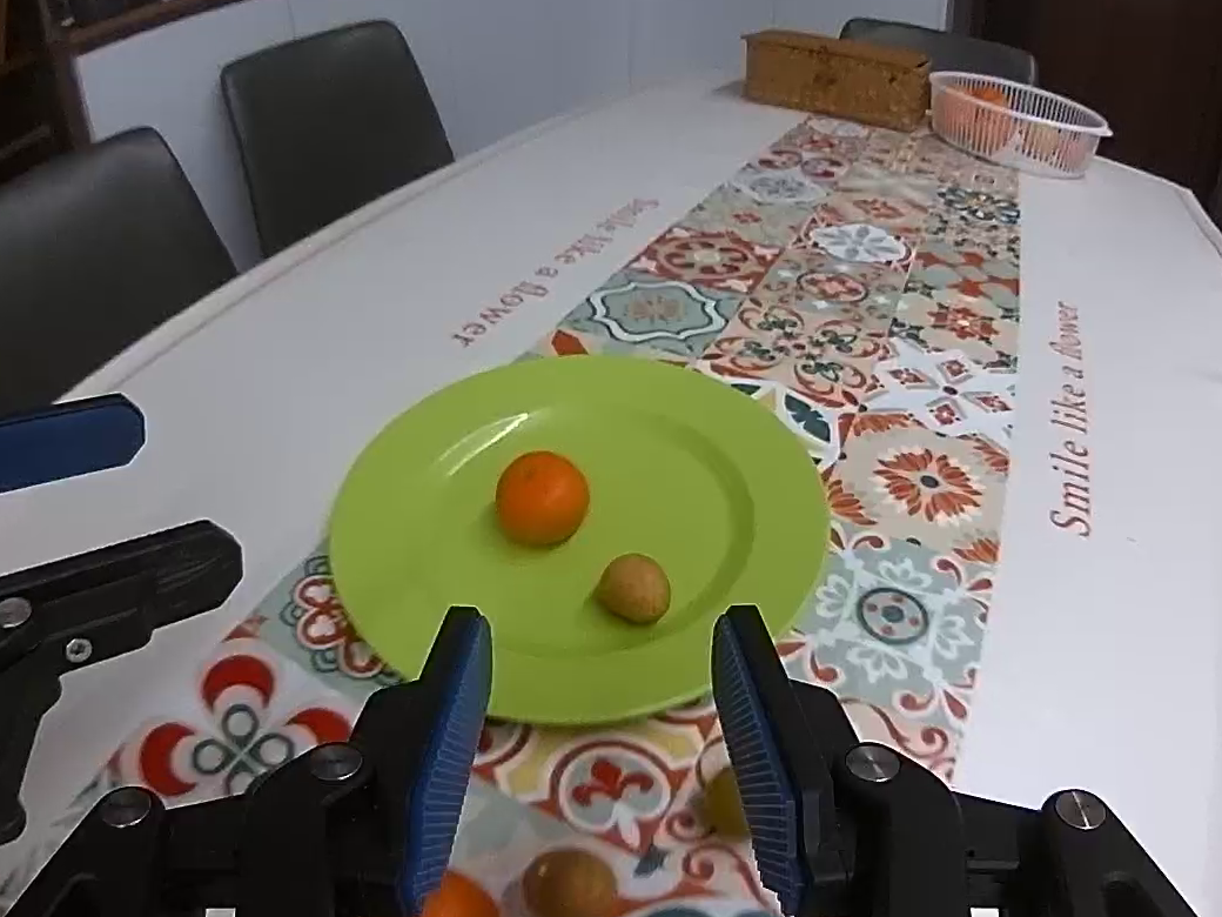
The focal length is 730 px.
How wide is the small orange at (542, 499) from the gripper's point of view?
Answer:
4.0 cm
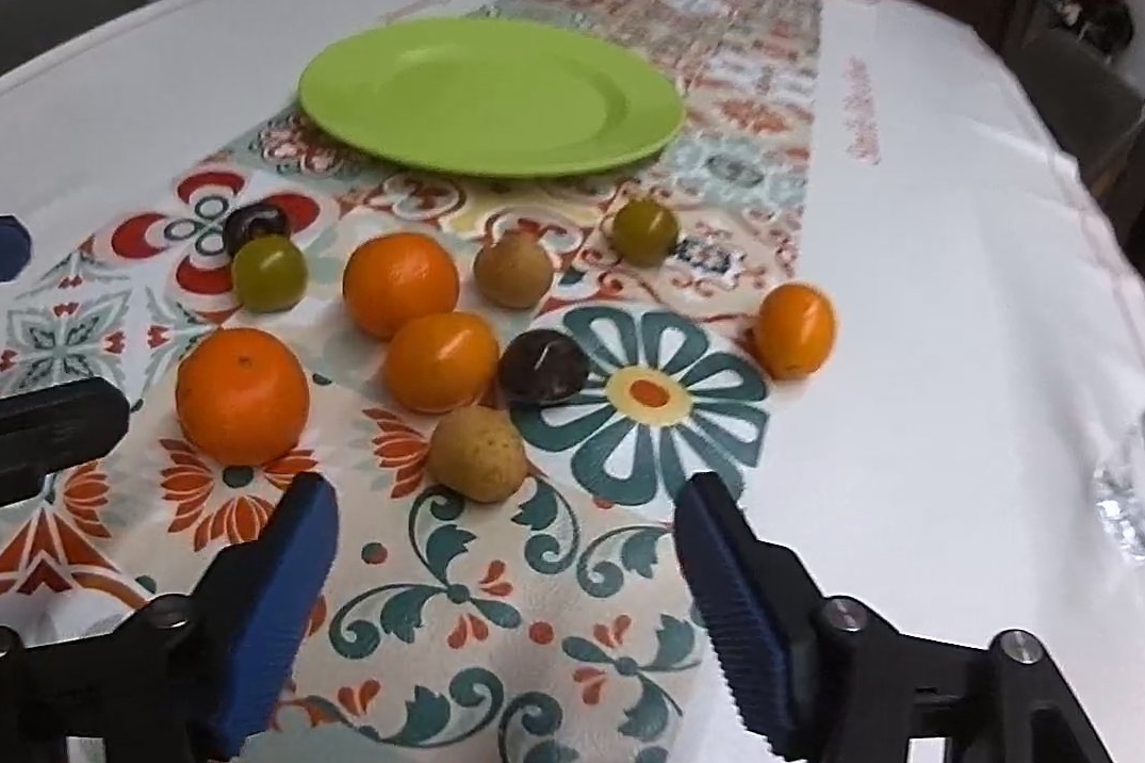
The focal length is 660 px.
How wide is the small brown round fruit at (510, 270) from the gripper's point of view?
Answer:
2.8 cm
